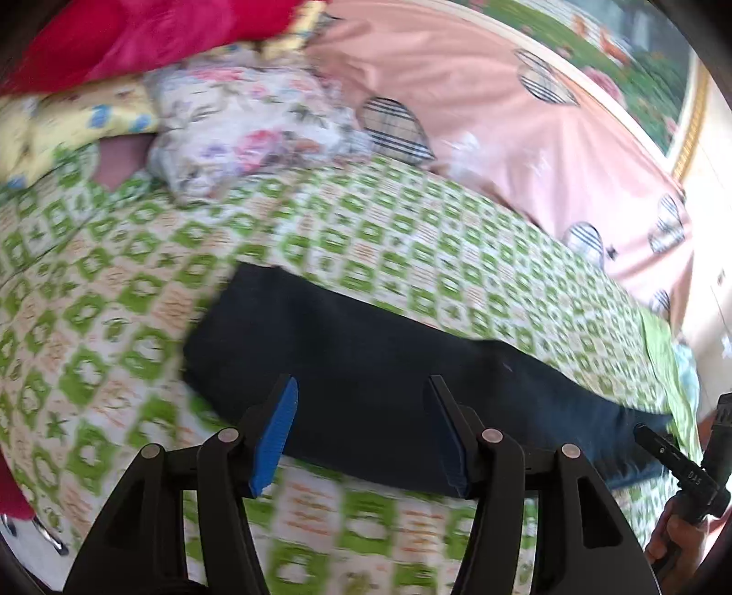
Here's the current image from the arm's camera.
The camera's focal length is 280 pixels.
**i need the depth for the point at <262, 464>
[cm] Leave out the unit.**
7

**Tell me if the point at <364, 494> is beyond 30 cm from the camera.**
No.

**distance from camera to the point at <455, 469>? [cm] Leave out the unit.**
7

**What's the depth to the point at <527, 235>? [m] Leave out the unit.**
0.51

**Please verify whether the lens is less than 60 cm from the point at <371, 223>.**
Yes.

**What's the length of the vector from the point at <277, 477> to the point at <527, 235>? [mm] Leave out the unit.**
607

